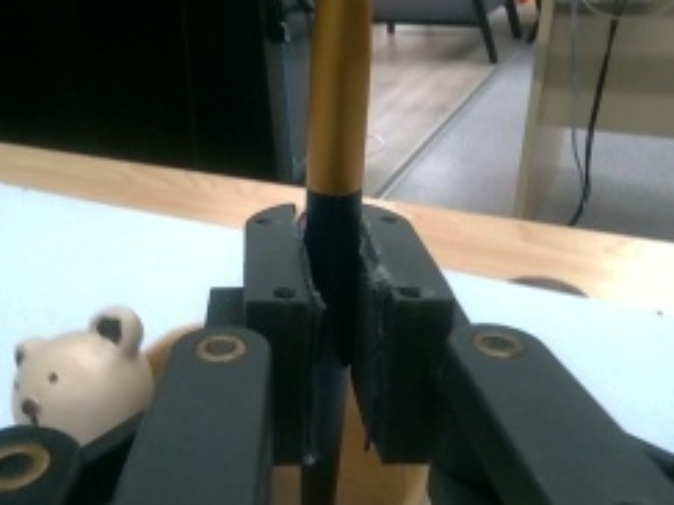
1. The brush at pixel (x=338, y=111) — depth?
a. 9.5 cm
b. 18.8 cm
a. 9.5 cm
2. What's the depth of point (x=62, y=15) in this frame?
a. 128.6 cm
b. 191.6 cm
a. 128.6 cm
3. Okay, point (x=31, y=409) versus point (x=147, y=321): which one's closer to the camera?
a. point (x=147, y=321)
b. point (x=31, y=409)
b. point (x=31, y=409)
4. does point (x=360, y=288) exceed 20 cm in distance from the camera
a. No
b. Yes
a. No
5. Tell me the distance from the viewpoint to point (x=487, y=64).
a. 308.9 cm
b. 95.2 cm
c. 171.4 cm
a. 308.9 cm
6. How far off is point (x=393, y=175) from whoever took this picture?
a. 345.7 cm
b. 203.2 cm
b. 203.2 cm
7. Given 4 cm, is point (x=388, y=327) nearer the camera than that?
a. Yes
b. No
b. No
